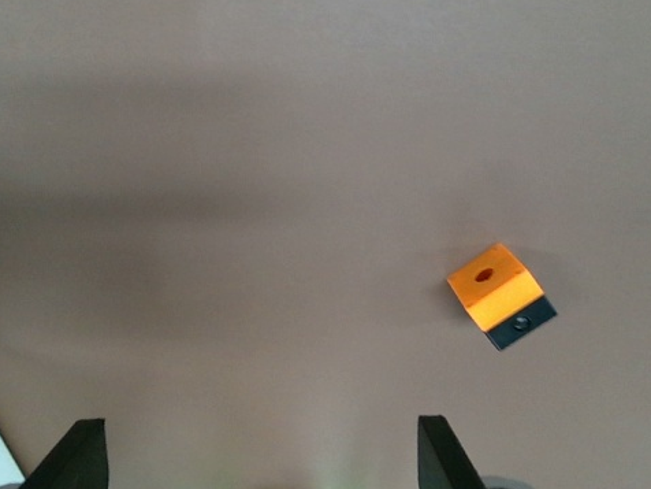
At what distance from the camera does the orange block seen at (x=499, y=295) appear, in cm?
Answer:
Somewhere near 54 cm.
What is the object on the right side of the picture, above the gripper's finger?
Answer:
An orange and black block
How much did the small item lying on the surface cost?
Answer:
The photo doesn't show what it cost, so I can't tell.
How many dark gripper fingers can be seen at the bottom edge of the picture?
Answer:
There are two dark gripper fingers.
